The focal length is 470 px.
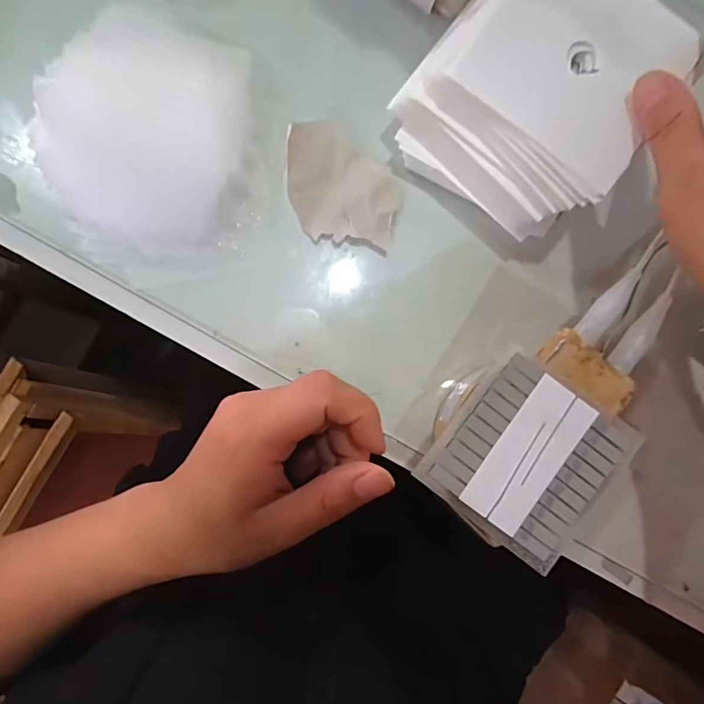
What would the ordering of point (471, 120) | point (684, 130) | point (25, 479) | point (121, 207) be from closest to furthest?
point (684, 130), point (471, 120), point (121, 207), point (25, 479)

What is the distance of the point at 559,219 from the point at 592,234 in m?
0.023

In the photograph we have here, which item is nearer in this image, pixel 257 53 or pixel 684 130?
pixel 684 130

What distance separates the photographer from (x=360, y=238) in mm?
289

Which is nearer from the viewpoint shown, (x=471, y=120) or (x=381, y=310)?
(x=471, y=120)

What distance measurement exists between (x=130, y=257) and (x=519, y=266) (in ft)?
0.787

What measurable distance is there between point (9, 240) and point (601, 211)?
14.26 inches

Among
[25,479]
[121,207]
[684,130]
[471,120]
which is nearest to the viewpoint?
[684,130]

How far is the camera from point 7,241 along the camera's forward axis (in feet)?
0.924

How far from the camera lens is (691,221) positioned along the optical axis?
215mm

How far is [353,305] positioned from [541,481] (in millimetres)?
148

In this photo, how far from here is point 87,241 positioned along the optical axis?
0.281m

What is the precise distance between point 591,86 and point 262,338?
217 mm

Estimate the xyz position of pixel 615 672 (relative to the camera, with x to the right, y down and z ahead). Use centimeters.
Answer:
(36.4, 44.5, 60.7)

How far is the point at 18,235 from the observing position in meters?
0.282

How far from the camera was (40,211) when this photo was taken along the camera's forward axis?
0.283 meters

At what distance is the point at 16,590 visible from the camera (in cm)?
22.1

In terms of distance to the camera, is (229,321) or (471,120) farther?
(229,321)

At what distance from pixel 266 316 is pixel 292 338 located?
20 millimetres

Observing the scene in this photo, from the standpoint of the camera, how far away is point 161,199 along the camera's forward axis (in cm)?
27.7

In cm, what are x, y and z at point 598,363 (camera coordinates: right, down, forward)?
(13.2, 0.8, 25.0)

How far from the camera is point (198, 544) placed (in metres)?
0.203

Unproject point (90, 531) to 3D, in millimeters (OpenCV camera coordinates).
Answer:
(-132, 92, 227)
